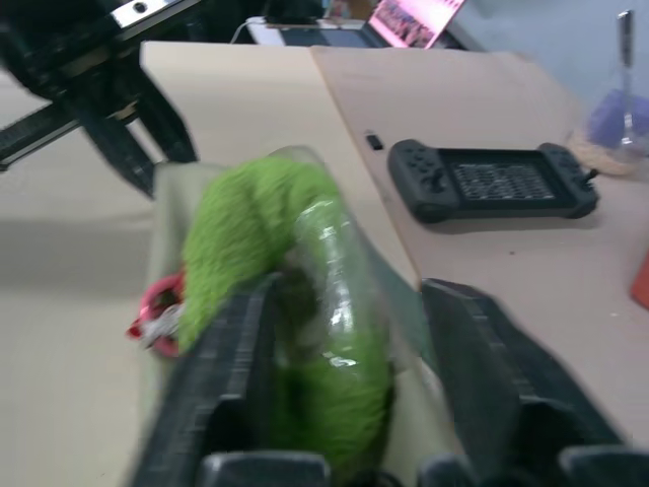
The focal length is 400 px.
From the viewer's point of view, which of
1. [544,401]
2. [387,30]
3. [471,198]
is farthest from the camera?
[387,30]

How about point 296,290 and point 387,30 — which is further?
point 387,30

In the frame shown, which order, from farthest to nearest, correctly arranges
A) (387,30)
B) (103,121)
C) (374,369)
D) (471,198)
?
(387,30) → (471,198) → (103,121) → (374,369)

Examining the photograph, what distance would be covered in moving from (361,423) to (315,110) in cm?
45.2

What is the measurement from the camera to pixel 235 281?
101 mm

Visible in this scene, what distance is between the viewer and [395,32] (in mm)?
970

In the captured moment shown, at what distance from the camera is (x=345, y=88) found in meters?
0.54

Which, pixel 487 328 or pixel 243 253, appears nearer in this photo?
pixel 487 328

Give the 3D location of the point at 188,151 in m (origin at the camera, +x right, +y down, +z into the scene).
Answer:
(-0.070, -0.049, 0.215)

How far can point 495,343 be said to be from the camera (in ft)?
0.23

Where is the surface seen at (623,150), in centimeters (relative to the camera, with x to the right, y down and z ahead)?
(35.8, -10.9, 46.9)

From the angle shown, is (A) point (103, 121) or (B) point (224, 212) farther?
(A) point (103, 121)

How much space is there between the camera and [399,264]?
1.082 feet

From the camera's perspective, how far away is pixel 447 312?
0.09 meters

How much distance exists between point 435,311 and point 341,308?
0.074 feet

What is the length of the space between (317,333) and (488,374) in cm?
4.1

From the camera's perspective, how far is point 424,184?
1.223ft

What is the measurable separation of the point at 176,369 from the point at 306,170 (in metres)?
0.08

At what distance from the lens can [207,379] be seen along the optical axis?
62 mm

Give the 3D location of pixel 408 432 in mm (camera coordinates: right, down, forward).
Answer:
(18, 39, 81)

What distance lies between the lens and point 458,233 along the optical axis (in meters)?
0.36
